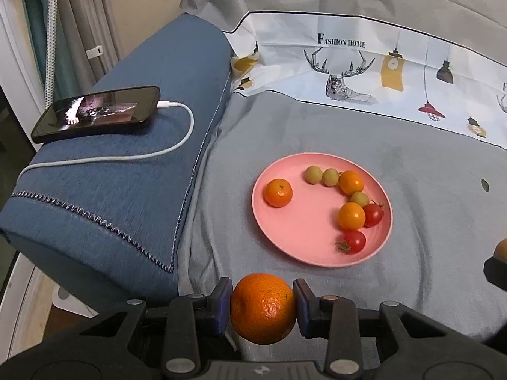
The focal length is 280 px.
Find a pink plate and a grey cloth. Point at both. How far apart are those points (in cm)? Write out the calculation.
Pink plate: pixel (304, 229), depth ≈ 37.7 cm
Grey cloth: pixel (450, 225), depth ≈ 38.3 cm
Difference in the image plane ≈ 24.8 cm
Depth difference = 38.3 − 37.7 = 0.6 cm
Straight-line distance = √(difference in the image plane² + depth difference²) = √(24.8² + 0.6²) = 24.8 cm
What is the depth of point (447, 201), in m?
0.414
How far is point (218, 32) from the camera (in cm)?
52.1
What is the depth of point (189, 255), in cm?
33.2
